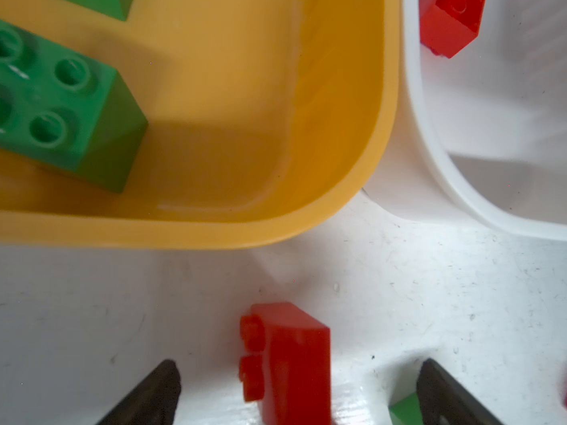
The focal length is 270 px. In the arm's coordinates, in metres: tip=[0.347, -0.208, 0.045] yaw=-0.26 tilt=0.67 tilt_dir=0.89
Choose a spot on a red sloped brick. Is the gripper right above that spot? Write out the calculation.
Red sloped brick: at (288, 370)
Where the gripper would land: (294, 373)
Offset right in the picture ≈ -0.004 m
Offset up in the picture ≈ 0.004 m
Picture right, in the arm's axes = (cos(yaw), sin(yaw)) = (cos(-0.26), sin(-0.26)) = (0.966, -0.257)
Picture up, in the arm's axes = (-sin(yaw), cos(yaw)) = (0.257, 0.966)
Move = offset right * picture right + offset up * picture up = -0.004 * (0.966, -0.257) + 0.004 * (0.257, 0.966) = (-0.003, 0.005) m
Target = tip + move = (0.347, -0.208) + (-0.003, 0.005) = (0.344, -0.203) m
Distance to move = sqrt((-0.003)^2 + 0.005^2) = 0.006 m
Lined up (within 0.02 m)? 0.006 < 0.02, so yes
